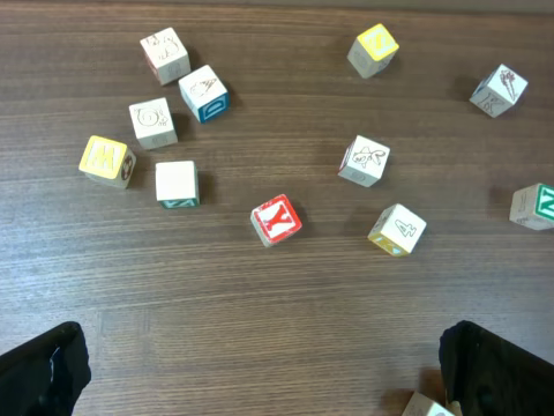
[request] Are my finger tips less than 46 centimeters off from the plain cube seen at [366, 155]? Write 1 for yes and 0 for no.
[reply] 1
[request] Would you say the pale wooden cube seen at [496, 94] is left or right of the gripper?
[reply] right
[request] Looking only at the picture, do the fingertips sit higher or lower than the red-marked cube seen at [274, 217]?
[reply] lower
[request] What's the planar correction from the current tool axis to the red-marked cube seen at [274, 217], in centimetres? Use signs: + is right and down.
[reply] [0.3, 6.2]
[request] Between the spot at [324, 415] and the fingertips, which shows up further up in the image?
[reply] the fingertips
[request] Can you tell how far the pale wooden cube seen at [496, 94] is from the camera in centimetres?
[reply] 33.9
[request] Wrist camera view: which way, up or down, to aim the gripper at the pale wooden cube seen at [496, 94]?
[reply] up
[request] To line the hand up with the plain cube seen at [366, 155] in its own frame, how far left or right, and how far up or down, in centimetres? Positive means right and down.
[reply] [7.9, 2.5]
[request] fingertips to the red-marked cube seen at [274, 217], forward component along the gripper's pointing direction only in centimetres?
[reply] 18.8
